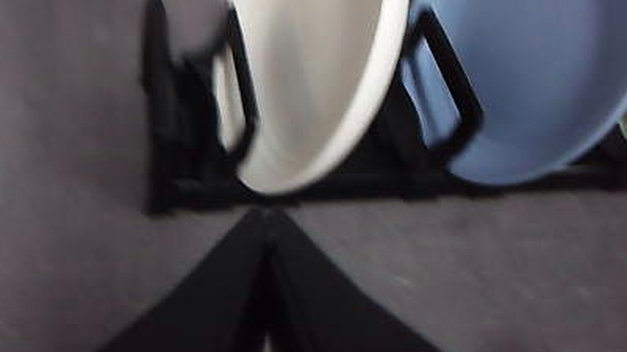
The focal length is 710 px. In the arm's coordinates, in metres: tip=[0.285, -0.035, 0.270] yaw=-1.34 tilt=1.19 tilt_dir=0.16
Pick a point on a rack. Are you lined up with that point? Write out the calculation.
Rack: pixel (172, 116)
Spot straight below the gripper: below the image
Gap right in the image ≈ -0.024 m
Gap up in the image ≈ 0.229 m
Image right, in the arm's axes = (cos(yaw), sin(yaw)) = (cos(-1.34), sin(-1.34)) = (0.229, -0.973)
Image up, in the arm's axes = (-sin(yaw), cos(yaw)) = (0.973, 0.229)
Move = gap right × image right + gap up × image up = -0.024 × (0.229, -0.973) + 0.229 × (0.973, 0.229) = (0.217, 0.076) m
New position = tip + move = (0.285, -0.035) + (0.217, 0.076) = (0.502, 0.041) m
Distance to move = √(0.217² + 0.076²) = 0.230 m
Lined up (within 0.02 m)? 0.230 ≥ 0.02, so no
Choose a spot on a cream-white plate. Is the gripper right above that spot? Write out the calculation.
Cream-white plate: pixel (321, 16)
Spot straight below the gripper: below the image
Gap right in the image ≈ 0.057 m
Gap up in the image ≈ 0.271 m
Image right, in the arm's axes = (cos(yaw), sin(yaw)) = (cos(-1.34), sin(-1.34)) = (0.229, -0.973)
Image up, in the arm's axes = (-sin(yaw), cos(yaw)) = (0.973, 0.229)
Move = gap right × image right + gap up × image up = 0.057 × (0.229, -0.973) + 0.271 × (0.973, 0.229) = (0.277, 0.007) m
New position = tip + move = (0.285, -0.035) + (0.277, 0.007) = (0.562, -0.028) m
Distance to move = √(0.277² + 0.007²) = 0.277 m
Lined up (within 0.02 m)? 0.277 ≥ 0.02, so no
